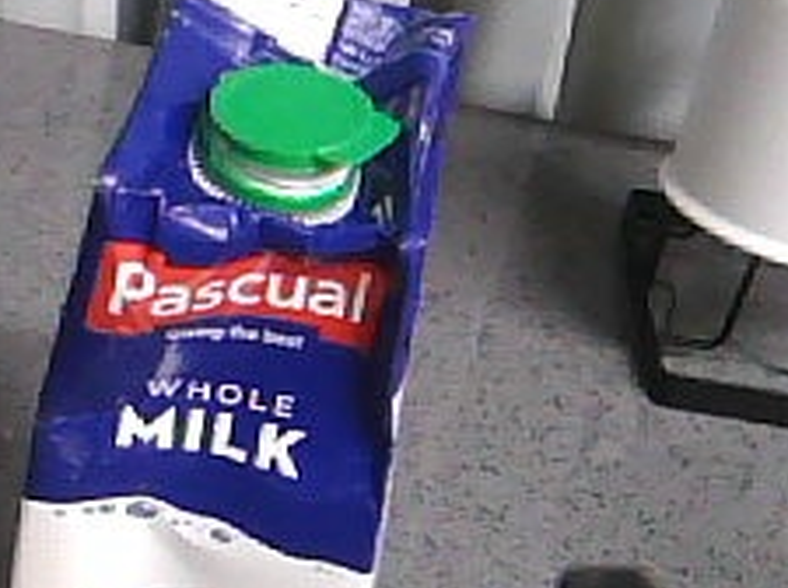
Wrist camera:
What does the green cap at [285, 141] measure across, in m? Somewhere near 0.030m.
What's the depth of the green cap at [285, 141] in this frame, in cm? 30.6cm from the camera.
